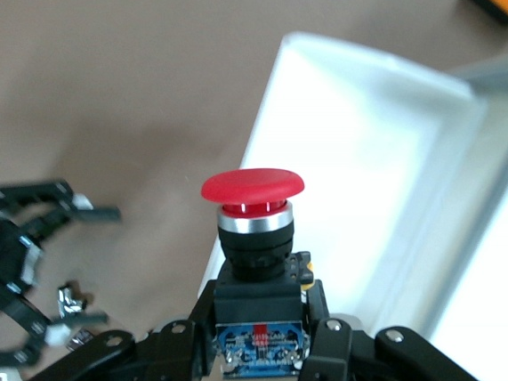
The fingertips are 0.306 m off the tabletop.
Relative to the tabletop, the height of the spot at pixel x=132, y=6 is 0.000 m.
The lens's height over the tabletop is 0.453 m.
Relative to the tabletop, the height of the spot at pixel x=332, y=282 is 0.094 m.
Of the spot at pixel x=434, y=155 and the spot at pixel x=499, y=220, the spot at pixel x=434, y=155 is lower.
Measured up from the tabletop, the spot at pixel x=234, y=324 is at 0.342 m.
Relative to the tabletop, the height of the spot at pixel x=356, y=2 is 0.000 m.
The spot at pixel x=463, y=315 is 0.240 m above the tabletop.
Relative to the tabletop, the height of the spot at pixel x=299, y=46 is 0.140 m.
